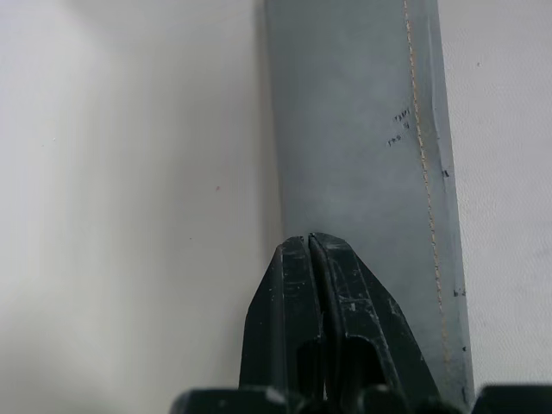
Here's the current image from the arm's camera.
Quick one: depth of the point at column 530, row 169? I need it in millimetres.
~117 millimetres.
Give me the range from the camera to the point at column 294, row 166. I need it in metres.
~0.112 metres.
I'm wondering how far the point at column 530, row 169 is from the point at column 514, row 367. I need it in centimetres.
~6.9 centimetres.
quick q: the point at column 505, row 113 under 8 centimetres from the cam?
No.
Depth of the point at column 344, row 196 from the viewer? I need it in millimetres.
~103 millimetres.
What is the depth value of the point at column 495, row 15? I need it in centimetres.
~11.9 centimetres.
